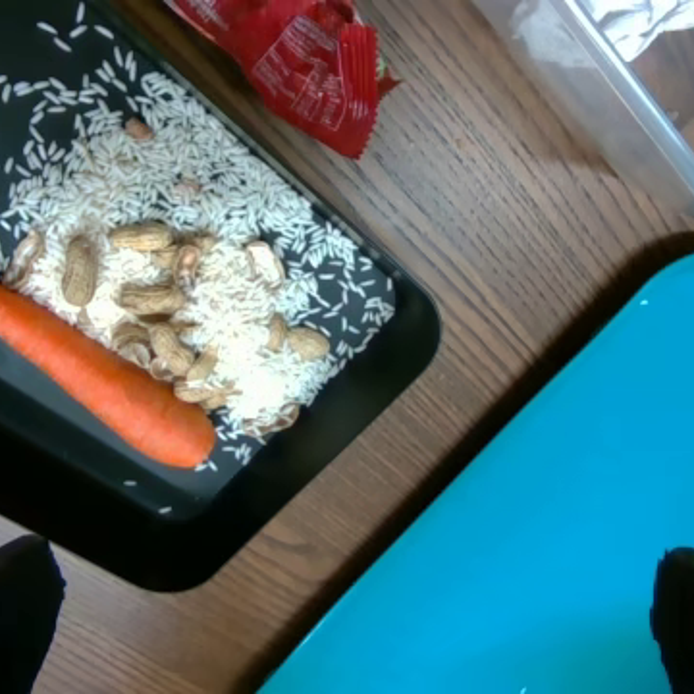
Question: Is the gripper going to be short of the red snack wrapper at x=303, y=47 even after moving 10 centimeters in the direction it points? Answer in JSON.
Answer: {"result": true}

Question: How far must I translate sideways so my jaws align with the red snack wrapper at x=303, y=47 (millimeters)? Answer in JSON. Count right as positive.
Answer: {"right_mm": -18}

